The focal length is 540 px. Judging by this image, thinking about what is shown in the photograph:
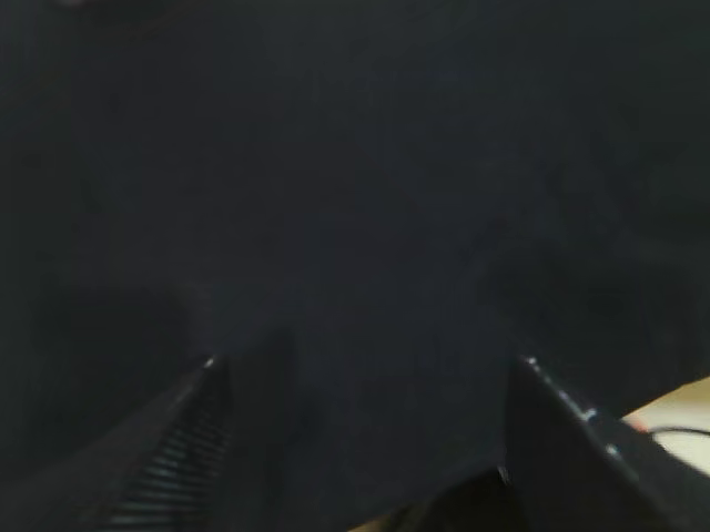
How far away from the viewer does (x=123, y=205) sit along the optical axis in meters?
0.357

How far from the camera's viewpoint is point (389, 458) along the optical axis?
0.990 ft

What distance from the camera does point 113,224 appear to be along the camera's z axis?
0.352m

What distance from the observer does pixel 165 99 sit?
38.6cm

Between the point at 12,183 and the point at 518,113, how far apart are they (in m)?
0.344

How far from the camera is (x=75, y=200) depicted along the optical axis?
358mm

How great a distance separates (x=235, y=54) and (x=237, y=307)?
0.627ft

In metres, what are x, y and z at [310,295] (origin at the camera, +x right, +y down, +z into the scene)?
(-0.028, 0.029, 0.336)

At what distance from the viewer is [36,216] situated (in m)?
0.353

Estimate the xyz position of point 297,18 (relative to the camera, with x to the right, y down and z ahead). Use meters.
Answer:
(-0.043, -0.174, 0.415)

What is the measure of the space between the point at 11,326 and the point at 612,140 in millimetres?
402

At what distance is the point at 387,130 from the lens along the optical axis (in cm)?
37.9

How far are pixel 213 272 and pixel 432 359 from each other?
144 mm

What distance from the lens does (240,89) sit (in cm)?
39.0

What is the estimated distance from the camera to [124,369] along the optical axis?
319 mm

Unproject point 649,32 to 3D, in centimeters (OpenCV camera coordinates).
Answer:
(21.9, -16.0, 40.9)

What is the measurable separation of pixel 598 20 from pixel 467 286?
237 mm

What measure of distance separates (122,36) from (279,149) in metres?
0.152
